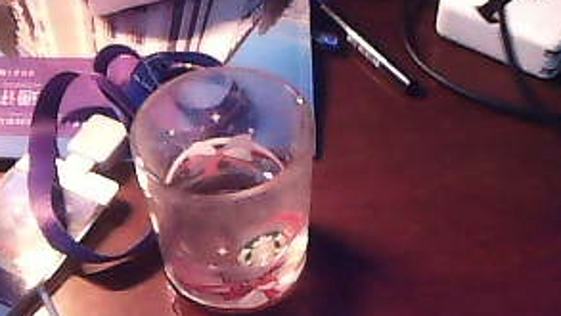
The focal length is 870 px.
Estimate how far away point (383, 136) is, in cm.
48.7
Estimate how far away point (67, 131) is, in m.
0.479
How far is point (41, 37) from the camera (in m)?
0.526
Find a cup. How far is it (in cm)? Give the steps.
Pixel: (223, 136)
Opposite edges: (222, 67), (222, 309)
Size in pixels = 309 − 67 = 242 px
Physical size ≈ 11.2 cm
Distance = focal length × physical size / size in pixels = 870 × 11.2 / 242 = 40.3 cm
